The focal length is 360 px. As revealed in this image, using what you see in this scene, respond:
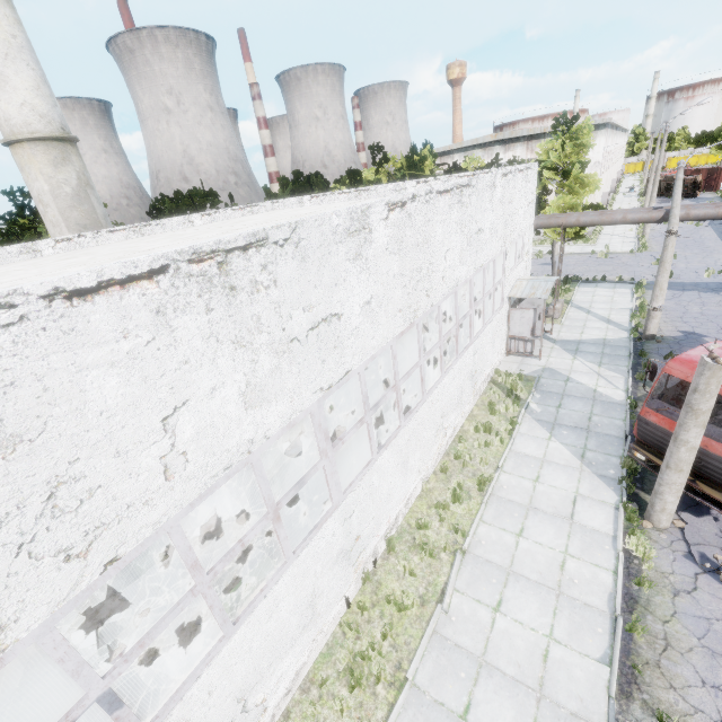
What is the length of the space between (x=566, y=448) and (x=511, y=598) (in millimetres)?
5423

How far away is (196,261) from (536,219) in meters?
19.4

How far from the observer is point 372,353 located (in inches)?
289

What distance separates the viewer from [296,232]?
5160 mm

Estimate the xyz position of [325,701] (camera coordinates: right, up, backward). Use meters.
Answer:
(-0.65, -6.25, -6.63)

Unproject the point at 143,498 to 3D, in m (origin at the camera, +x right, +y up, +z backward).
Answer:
(-2.35, -1.48, -3.91)

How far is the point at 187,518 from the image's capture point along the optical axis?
35.7 ft

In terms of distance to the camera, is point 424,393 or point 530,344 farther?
point 530,344

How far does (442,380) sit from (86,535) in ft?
29.7

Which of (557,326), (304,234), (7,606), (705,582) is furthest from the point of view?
(557,326)

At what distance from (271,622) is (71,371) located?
16.9 feet

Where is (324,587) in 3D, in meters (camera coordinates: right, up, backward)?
(-0.72, -4.46, -7.12)

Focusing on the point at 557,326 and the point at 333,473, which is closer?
the point at 333,473

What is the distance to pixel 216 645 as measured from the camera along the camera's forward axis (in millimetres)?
5129

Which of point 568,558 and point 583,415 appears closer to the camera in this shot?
point 568,558

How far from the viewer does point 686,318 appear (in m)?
18.1

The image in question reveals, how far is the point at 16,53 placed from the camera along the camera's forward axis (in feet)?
51.3

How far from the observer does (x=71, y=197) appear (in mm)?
17828

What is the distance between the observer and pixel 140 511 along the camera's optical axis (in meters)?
3.90

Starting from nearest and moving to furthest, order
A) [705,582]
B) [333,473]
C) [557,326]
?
[333,473]
[705,582]
[557,326]

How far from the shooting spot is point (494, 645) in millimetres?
7023

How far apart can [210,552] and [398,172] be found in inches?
1119

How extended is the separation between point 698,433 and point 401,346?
13.4 m
